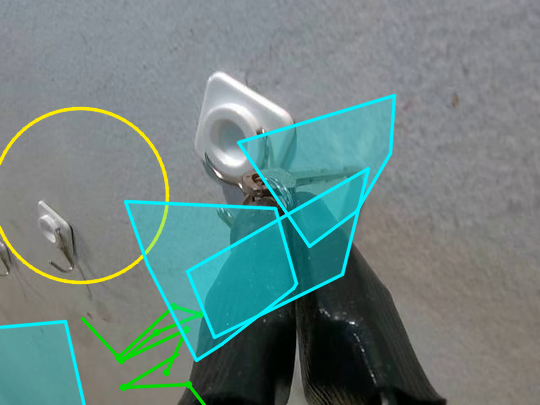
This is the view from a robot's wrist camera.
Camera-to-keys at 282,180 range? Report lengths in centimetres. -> 12.0 centimetres
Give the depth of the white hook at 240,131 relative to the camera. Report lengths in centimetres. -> 14.0 centimetres
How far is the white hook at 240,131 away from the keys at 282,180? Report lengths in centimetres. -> 3.3 centimetres
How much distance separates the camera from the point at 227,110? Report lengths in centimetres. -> 13.7 centimetres
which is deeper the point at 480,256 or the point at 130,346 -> The point at 130,346
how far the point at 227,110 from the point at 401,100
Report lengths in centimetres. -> 6.6 centimetres
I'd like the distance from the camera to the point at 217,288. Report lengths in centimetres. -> 6.5 centimetres
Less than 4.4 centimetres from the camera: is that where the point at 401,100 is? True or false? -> False
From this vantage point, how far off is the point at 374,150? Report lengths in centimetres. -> 11.7 centimetres
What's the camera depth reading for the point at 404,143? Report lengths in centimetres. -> 11.0 centimetres
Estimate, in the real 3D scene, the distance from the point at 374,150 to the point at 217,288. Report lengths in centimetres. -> 7.7 centimetres
